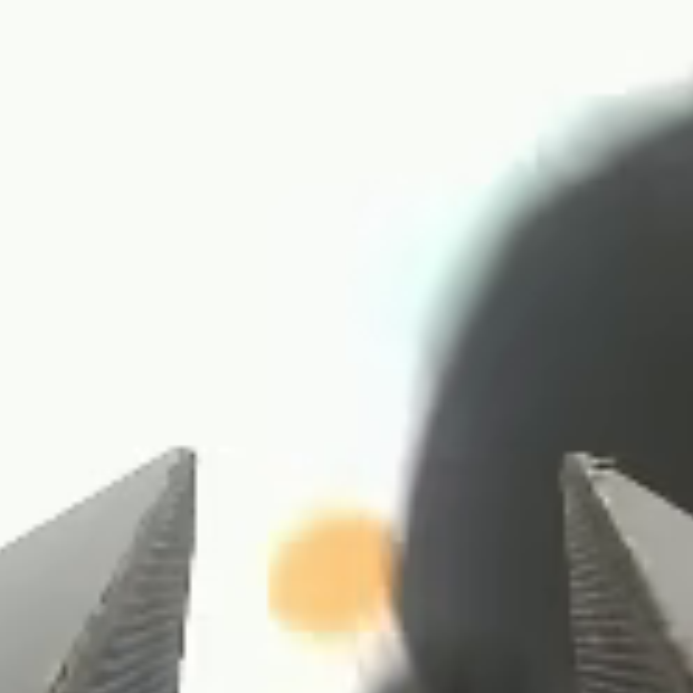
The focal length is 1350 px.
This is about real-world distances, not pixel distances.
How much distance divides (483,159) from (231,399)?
0.283 feet

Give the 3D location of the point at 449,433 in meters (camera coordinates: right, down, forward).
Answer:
(0.026, 0.022, 0.342)

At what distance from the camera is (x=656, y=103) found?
338 mm

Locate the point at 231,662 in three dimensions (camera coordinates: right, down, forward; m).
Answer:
(-0.029, 0.080, 0.344)

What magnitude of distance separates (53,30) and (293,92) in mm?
57

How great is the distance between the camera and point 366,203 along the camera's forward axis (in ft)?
1.08

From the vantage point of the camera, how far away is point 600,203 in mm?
339

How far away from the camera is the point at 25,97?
1.007 feet

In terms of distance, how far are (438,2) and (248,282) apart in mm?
82

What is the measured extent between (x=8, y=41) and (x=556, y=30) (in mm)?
131

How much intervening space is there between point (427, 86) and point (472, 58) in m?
0.01

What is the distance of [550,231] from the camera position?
1.110ft

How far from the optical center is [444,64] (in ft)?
1.07

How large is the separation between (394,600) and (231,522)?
47 millimetres

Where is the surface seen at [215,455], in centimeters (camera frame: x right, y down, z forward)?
(-3.2, 2.7, 33.1)

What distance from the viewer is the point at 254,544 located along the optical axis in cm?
34.1

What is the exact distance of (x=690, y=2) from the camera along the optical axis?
1.096 feet

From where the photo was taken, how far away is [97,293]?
319 millimetres
